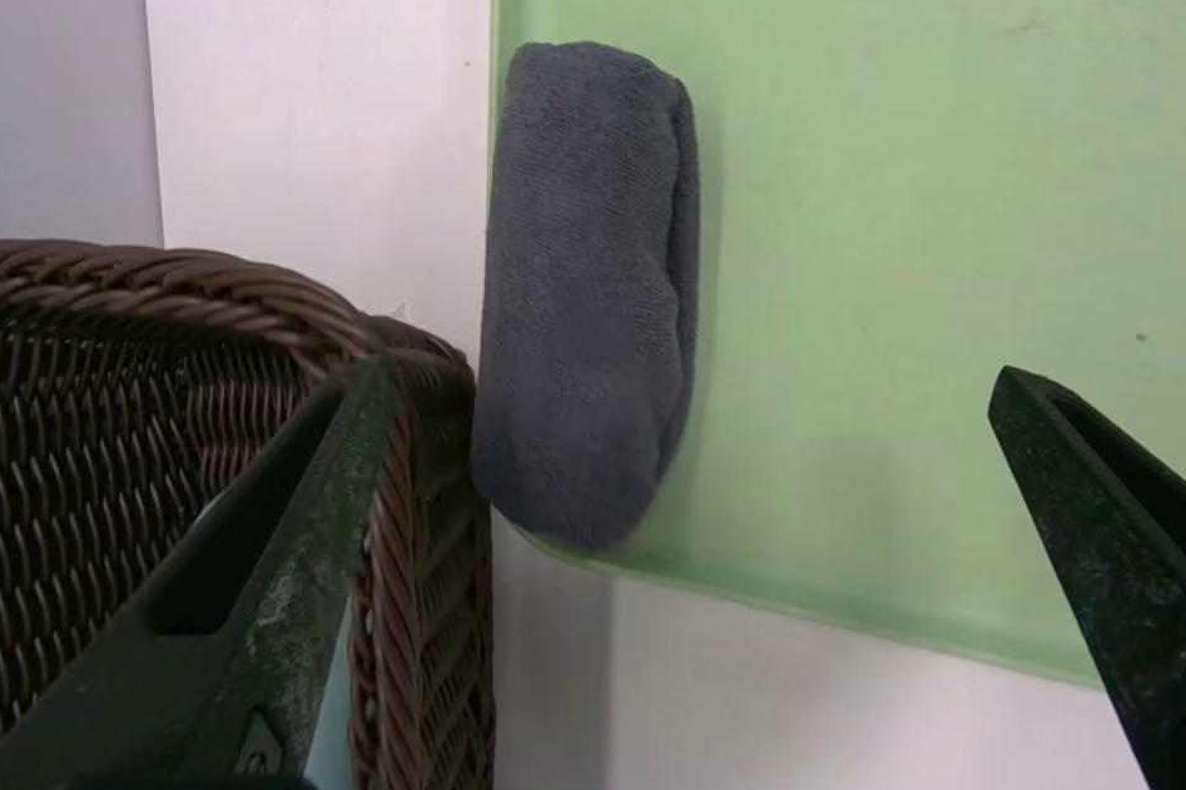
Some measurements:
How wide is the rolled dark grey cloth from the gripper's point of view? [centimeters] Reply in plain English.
5.8 centimetres wide.
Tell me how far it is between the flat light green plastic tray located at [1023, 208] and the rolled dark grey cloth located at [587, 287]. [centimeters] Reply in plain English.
About 10.9 centimetres apart.
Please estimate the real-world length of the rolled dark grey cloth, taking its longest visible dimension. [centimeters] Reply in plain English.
Roughly 12.8 centimetres.
